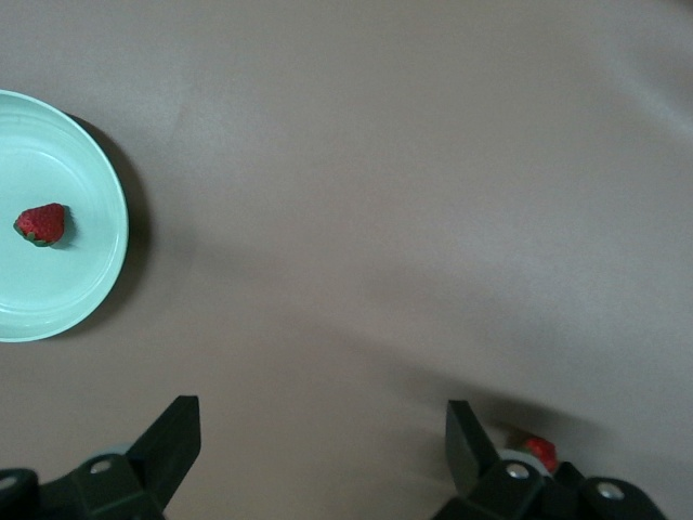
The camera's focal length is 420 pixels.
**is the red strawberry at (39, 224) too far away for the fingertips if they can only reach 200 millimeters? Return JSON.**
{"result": true}

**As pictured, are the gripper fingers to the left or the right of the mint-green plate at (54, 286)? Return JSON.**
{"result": "right"}

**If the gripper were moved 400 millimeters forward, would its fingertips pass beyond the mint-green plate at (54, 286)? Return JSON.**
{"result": true}

